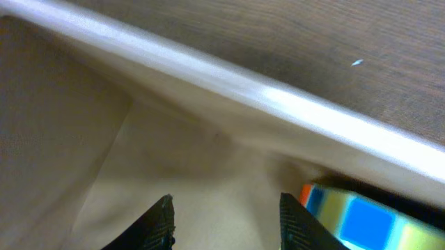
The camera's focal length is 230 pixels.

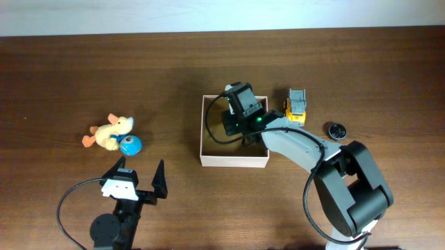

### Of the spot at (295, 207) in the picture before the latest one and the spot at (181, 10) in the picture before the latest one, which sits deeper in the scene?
the spot at (181, 10) in the picture before the latest one

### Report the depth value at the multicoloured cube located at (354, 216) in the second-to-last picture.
around 8.3 centimetres

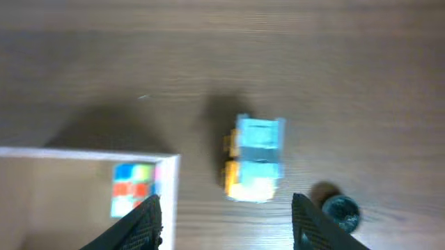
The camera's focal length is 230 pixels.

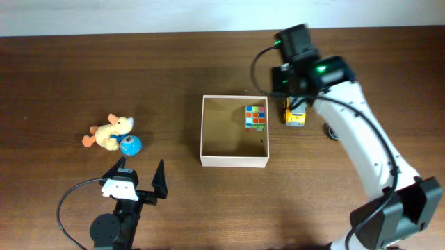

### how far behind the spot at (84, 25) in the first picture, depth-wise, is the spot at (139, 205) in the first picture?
around 8.5 centimetres

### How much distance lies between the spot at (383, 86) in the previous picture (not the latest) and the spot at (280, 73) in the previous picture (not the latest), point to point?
around 16.0 centimetres

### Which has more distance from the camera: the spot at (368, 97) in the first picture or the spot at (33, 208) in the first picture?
the spot at (368, 97) in the first picture

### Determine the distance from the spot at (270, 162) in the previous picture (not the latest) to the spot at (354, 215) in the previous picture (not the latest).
around 15.0 centimetres

